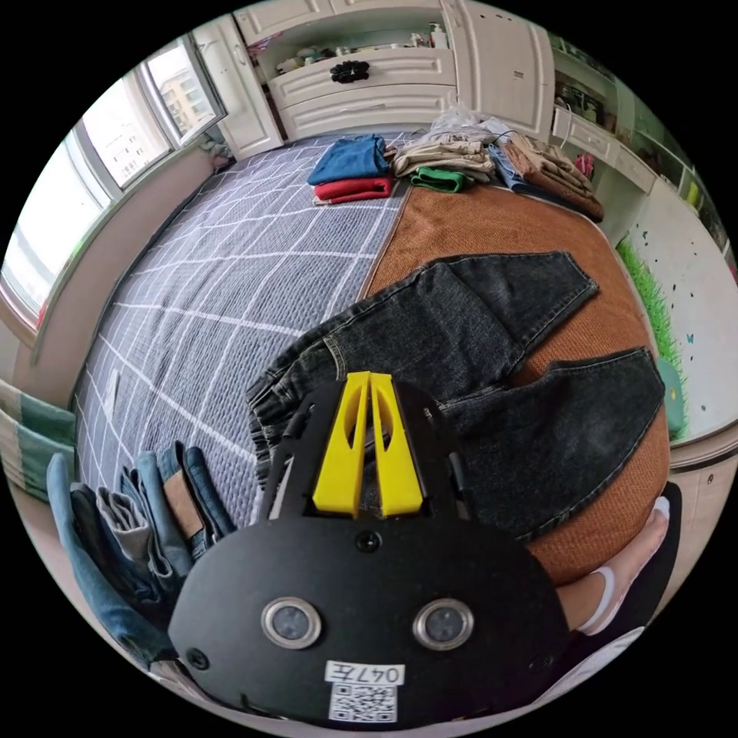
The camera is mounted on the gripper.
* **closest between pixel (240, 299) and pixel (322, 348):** pixel (322, 348)
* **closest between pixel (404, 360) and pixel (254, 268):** pixel (404, 360)
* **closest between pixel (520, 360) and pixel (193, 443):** pixel (520, 360)
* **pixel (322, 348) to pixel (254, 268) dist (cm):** 44.4
